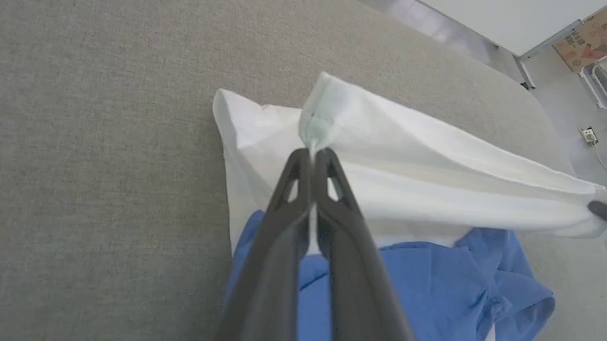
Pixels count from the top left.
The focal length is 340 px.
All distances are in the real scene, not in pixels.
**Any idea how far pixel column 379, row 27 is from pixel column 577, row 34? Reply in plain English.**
Best guess: 94.5 inches.

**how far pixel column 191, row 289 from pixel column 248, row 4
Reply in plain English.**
Best guess: 9.8 inches.

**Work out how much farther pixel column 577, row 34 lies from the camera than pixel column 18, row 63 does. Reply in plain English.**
Around 72.4 inches, I think.

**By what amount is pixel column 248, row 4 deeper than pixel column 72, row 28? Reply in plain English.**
Close to 3.8 inches.

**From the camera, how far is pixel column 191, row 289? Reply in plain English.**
Somewhere near 7.7 inches.

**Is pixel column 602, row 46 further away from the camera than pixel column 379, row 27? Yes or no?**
yes

